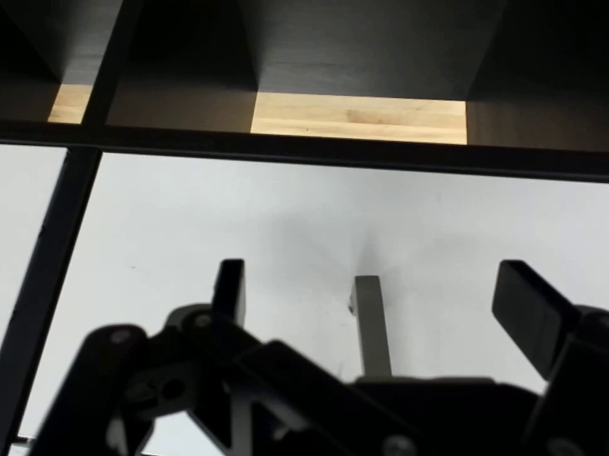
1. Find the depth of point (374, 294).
I'd estimate 214 millimeters.
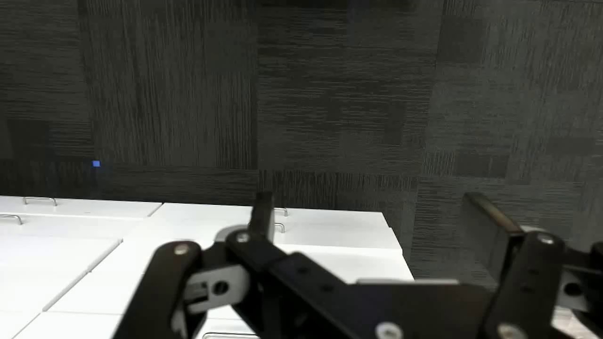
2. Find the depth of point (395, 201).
I'd estimate 1308 millimeters.
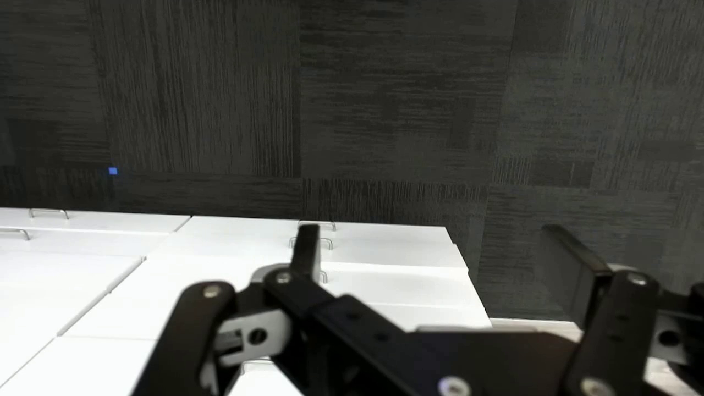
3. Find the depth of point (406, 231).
I'd estimate 1202 millimeters.
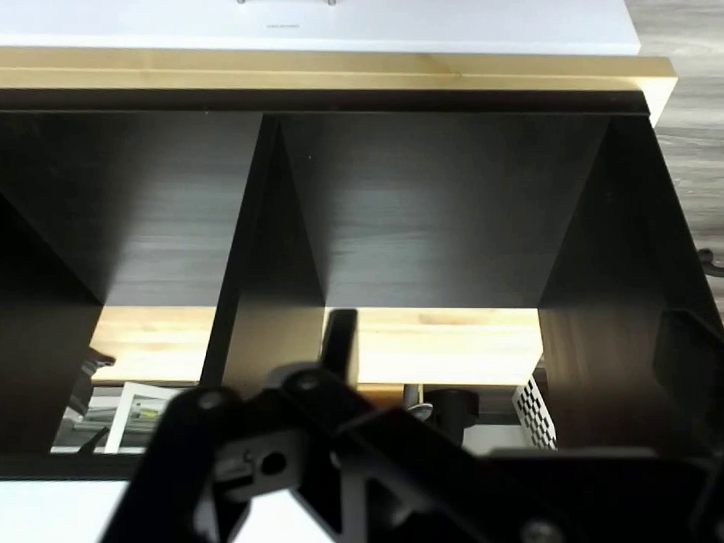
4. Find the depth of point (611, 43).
I'd estimate 584 millimeters.
